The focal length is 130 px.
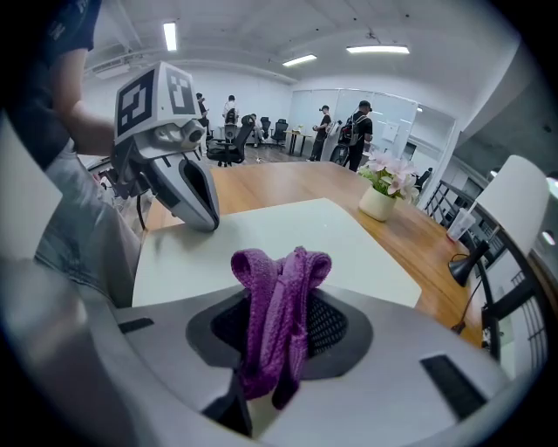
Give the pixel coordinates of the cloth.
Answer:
(280, 305)

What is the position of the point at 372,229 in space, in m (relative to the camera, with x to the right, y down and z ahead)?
(0.244, 0.027, 0.310)

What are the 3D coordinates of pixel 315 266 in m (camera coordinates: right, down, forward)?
(0.024, 0.033, 0.087)

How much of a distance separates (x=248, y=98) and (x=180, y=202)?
5467mm

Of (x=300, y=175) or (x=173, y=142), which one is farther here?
(x=300, y=175)

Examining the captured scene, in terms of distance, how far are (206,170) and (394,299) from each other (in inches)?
11.80

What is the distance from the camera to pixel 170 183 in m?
0.106

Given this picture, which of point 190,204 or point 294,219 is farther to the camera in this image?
point 294,219

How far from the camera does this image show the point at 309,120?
3.923 m

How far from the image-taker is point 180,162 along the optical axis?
4.98 inches

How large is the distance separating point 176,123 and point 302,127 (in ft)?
16.982

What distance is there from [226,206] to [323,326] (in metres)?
0.305

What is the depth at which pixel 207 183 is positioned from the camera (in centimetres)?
16.5

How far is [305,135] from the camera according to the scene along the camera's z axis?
12.533 ft

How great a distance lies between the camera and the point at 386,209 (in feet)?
1.057

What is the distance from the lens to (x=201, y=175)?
16.1 cm

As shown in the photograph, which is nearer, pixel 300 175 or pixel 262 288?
pixel 262 288

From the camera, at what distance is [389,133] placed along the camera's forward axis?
242.5 cm
